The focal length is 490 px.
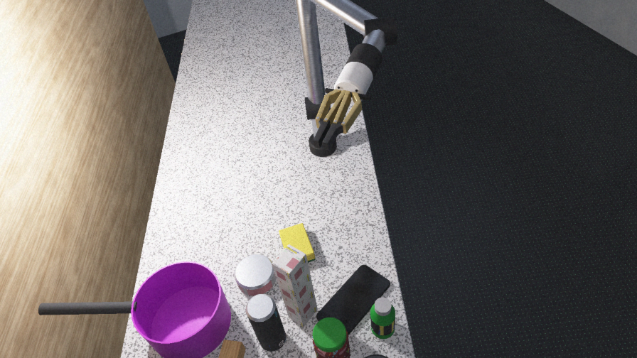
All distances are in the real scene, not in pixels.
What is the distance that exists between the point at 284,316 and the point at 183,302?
8.63 inches

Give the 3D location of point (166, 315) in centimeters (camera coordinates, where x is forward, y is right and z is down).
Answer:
(100.0, -31.3, 27.9)

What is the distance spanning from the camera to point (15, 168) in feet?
3.342

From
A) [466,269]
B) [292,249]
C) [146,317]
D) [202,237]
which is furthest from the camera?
[466,269]

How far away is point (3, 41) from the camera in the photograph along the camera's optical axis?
3.388 ft

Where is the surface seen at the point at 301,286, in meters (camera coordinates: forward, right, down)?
(0.868, -0.031, 0.192)

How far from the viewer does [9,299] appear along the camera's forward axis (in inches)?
37.49

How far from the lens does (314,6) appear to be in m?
1.049

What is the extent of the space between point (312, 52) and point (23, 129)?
2.150 ft

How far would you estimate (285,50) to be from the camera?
63.52 inches

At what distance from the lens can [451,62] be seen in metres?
2.770

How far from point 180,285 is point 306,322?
0.921ft

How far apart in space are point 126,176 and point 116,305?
74.0 cm

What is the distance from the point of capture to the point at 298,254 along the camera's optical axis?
0.832 m

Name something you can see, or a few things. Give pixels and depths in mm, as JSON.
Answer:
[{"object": "can", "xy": [254, 275], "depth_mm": 1006}, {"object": "sponge", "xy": [297, 240], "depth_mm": 1062}, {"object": "jar", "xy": [330, 339], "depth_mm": 836}]

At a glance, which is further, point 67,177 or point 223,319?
point 67,177

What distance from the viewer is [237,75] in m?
1.546

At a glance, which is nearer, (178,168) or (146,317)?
(146,317)
